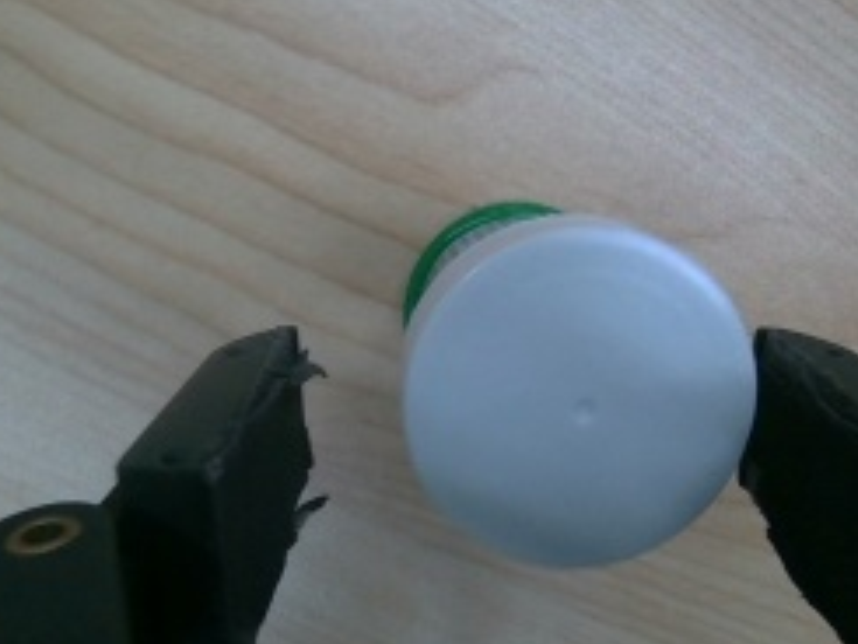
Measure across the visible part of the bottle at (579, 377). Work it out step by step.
Physical size ≈ 4.1 cm
Edge pixels: (579, 215), (579, 565)
Size in the image = 565 - 215 = 350 px
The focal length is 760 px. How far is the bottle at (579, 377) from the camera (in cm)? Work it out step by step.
Distance from the camera = focal length · physical size / size in the image = 760 · 4.1 / 350 = 8.9 cm
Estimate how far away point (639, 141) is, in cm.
13.0
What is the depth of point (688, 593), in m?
0.151
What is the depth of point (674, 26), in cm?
12.6
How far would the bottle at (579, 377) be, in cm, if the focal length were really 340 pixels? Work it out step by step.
Distance from the camera = focal length · physical size / size in the image = 340 · 4.1 / 350 = 4.0 cm
